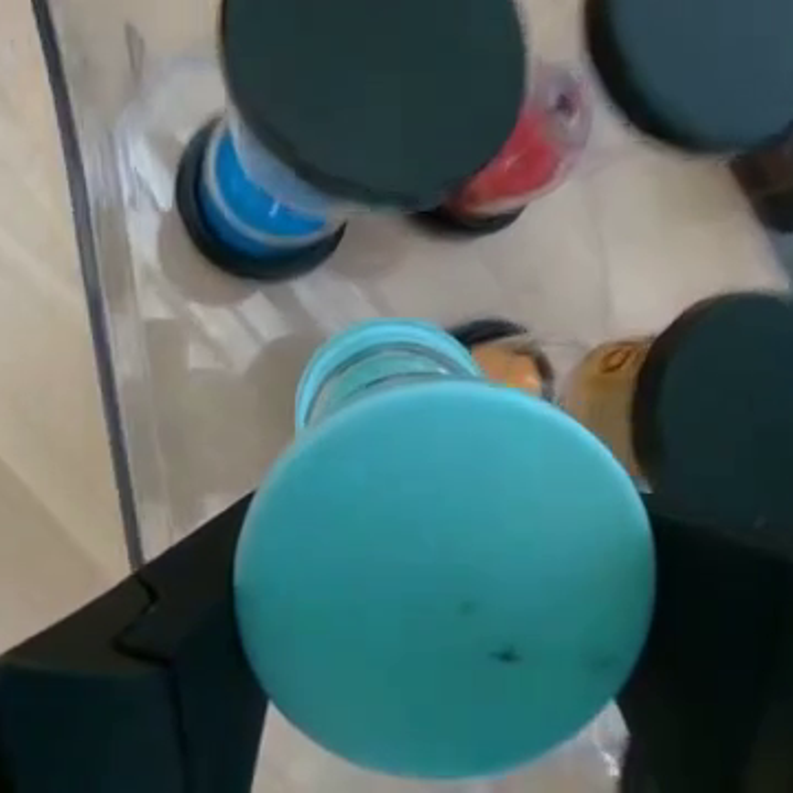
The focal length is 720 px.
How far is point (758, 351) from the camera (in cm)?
12.6
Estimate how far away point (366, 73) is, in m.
0.100
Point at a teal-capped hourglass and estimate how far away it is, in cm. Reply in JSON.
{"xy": [446, 578], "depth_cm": 7.5}
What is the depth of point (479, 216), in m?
0.202
